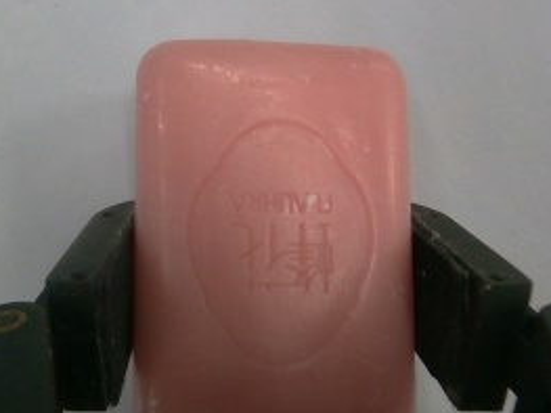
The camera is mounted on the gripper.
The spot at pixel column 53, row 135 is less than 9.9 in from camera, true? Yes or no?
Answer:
yes
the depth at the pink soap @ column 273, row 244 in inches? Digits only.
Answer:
3.1
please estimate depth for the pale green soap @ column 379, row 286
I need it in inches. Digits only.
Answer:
not in frame
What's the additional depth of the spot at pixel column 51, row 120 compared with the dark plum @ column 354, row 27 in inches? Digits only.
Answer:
no dark plum in this image
